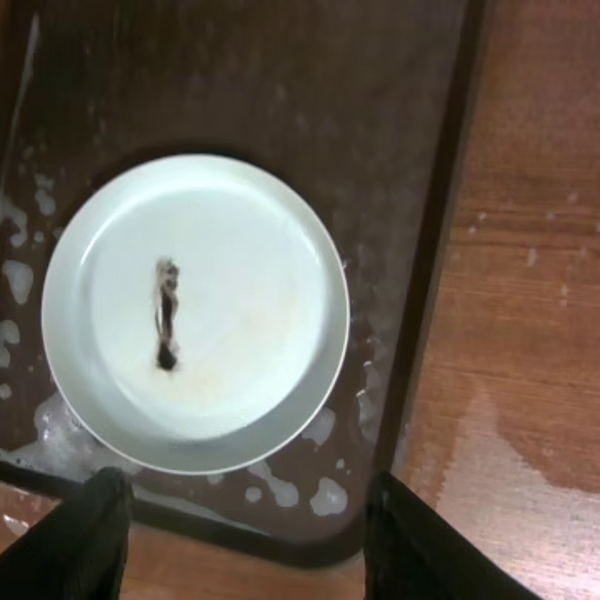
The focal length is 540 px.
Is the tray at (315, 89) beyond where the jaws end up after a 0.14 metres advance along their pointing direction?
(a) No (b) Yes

b

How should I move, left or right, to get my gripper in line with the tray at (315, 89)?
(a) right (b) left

a

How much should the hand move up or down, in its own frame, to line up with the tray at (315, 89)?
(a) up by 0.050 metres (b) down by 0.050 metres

a

